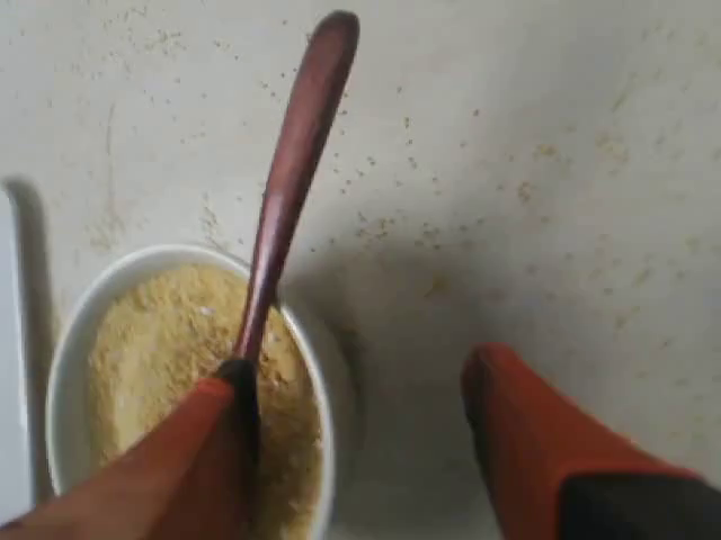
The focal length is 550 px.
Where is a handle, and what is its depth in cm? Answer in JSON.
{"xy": [327, 62], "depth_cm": 13.4}
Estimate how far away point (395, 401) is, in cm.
19.8
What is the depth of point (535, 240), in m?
0.173
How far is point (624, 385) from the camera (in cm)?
16.2
